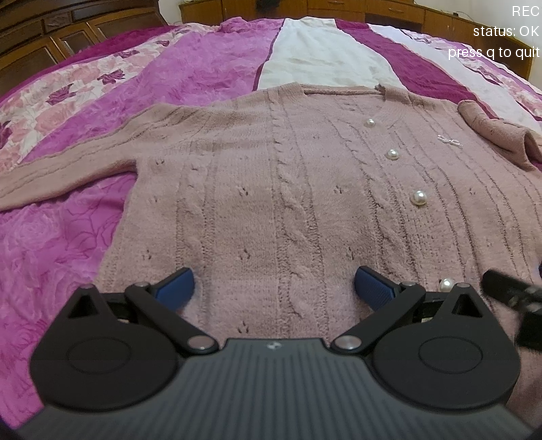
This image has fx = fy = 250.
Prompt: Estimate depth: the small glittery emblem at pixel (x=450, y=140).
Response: Depth: 24.9cm.

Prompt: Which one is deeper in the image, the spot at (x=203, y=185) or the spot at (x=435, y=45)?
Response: the spot at (x=435, y=45)

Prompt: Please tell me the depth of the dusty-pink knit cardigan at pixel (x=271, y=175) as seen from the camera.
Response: I'd say 19.8cm.

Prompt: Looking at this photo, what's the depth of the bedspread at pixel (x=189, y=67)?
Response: Estimated at 49.1cm.

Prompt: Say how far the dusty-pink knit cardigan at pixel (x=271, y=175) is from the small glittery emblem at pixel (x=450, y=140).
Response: My estimate is 23.4cm.

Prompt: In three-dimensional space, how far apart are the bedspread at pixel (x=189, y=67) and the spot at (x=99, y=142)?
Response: Looks like 31.3cm.

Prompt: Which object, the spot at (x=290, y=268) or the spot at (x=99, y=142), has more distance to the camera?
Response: Farther: the spot at (x=99, y=142)

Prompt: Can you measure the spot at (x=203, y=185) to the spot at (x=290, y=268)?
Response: Just about 9.6cm.

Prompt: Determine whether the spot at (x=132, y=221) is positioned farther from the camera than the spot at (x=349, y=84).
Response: no

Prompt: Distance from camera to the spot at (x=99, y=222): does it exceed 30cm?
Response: no

